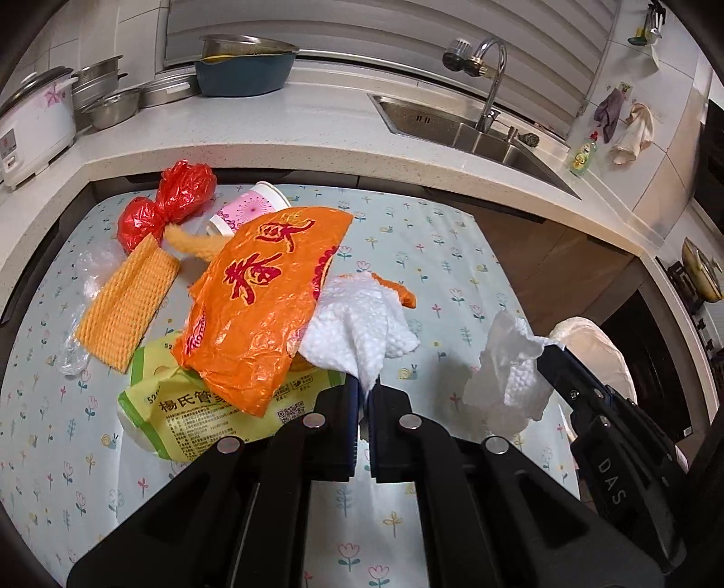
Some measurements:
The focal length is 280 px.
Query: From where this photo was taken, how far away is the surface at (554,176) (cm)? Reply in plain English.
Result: Somewhere near 64.6 cm.
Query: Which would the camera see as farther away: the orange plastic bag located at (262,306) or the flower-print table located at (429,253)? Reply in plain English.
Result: The farther one is the flower-print table.
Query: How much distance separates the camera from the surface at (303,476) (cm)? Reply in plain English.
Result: Roughly 5.9 cm from the viewpoint.
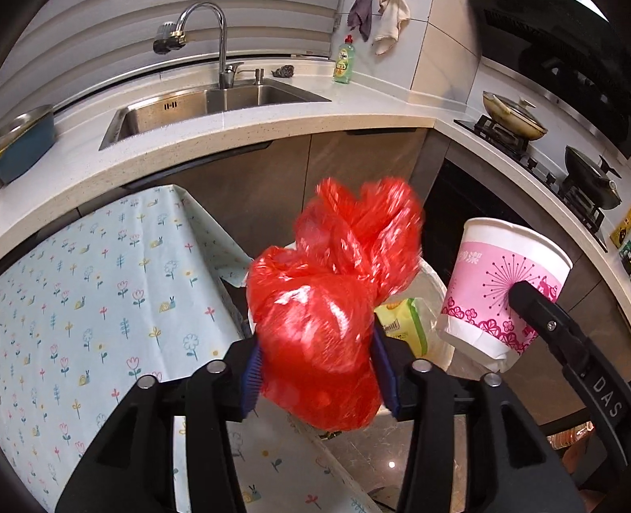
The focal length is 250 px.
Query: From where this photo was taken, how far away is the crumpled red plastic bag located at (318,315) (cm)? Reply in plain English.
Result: Somewhere near 9.9 cm.
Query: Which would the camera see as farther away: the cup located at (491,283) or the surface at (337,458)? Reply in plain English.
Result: The farther one is the surface at (337,458).
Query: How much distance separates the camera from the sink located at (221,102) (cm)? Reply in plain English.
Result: Roughly 69.3 cm from the viewpoint.
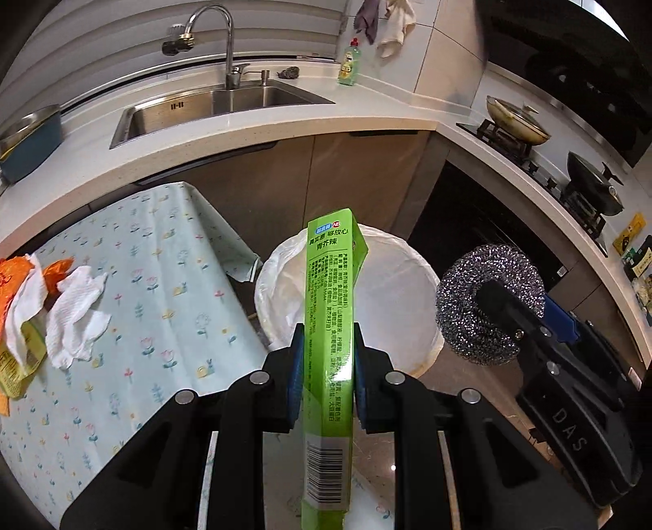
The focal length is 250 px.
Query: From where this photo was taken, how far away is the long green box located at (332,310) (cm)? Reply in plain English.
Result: Somewhere near 10.3 cm.
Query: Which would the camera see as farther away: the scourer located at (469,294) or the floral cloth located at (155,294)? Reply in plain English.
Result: The farther one is the floral cloth.
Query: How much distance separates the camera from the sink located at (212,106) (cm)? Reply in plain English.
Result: Roughly 69.4 cm from the viewpoint.
